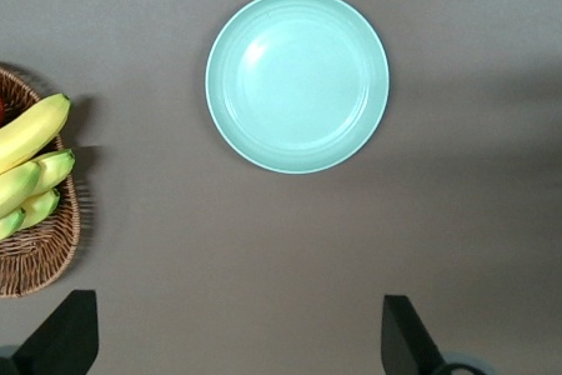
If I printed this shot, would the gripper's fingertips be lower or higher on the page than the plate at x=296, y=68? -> lower
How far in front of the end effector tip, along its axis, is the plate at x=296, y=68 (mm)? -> approximately 386 millimetres
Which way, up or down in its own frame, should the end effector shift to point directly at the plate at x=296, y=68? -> up
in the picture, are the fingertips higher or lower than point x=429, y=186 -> lower
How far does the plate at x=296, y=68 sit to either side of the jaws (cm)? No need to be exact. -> right: 4 centimetres
